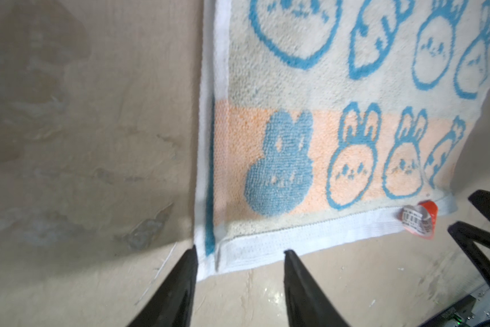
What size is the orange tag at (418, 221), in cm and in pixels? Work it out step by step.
Actual size ~ 2.5 cm
Edges: (416, 234), (421, 203)
Apparent size = sqrt((421 - 416)**2 + (234 - 203)**2) = 31 px
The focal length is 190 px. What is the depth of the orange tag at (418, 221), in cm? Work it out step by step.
Distance from the camera = focal length * actual size / apparent size = 190 * 2.5 / 31 = 15.3 cm
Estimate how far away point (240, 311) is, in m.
0.139
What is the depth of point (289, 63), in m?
0.092
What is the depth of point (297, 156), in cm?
11.0
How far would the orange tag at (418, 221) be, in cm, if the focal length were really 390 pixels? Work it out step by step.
Distance from the camera = focal length * actual size / apparent size = 390 * 2.5 / 31 = 31.5 cm
